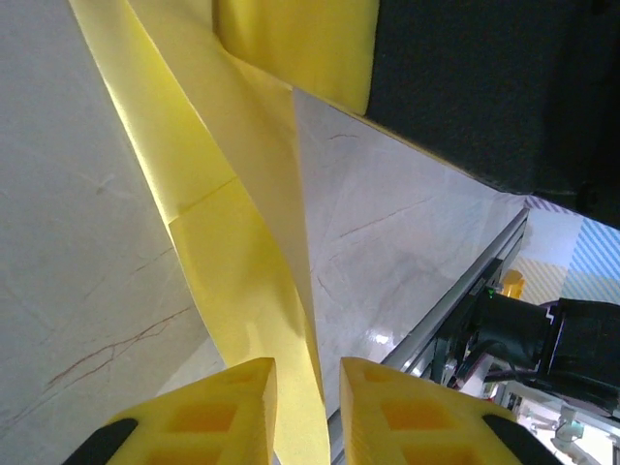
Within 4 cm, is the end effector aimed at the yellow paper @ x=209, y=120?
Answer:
Nope
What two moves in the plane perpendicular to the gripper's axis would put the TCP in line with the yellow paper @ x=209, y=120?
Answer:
Left by 2.1 cm / up by 5.8 cm
